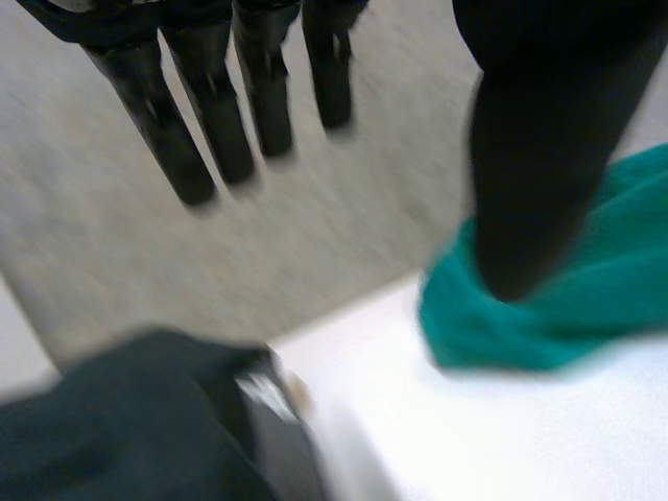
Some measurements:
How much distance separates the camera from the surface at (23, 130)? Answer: approximately 0.57 m
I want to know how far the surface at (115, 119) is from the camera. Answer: approximately 0.58 m
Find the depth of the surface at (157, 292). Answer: approximately 0.61 m
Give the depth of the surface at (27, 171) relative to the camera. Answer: approximately 0.57 m
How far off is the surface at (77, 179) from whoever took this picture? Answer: approximately 0.58 m
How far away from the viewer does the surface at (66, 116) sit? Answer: approximately 0.57 m
